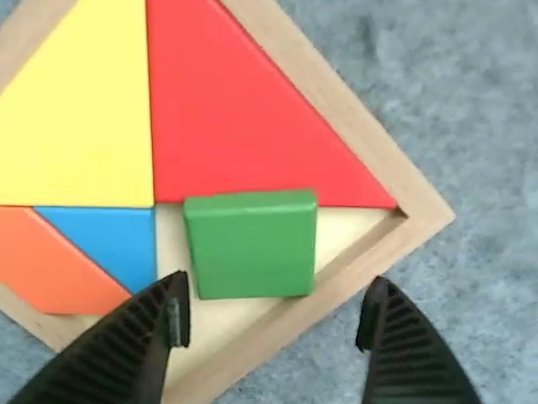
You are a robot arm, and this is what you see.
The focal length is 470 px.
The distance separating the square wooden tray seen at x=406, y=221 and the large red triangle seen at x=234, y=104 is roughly 0.060m.
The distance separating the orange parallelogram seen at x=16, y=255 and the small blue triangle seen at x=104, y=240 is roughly 0.027m.
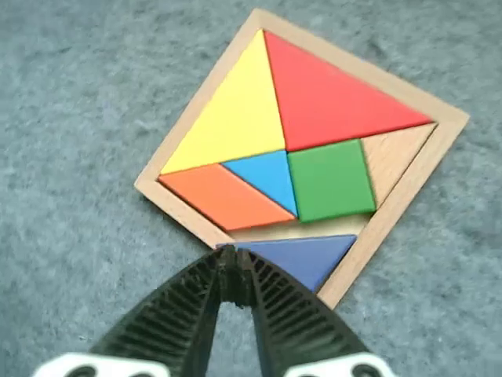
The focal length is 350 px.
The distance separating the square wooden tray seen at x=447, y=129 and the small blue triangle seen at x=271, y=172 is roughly 0.082m.
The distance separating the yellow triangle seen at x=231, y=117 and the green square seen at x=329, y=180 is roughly 0.060m.
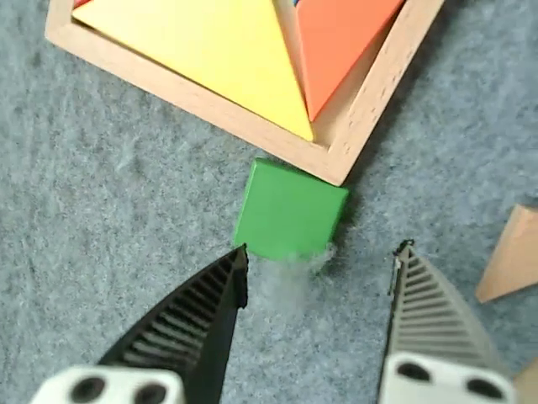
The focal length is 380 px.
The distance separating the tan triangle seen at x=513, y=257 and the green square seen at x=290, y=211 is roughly 0.072m.
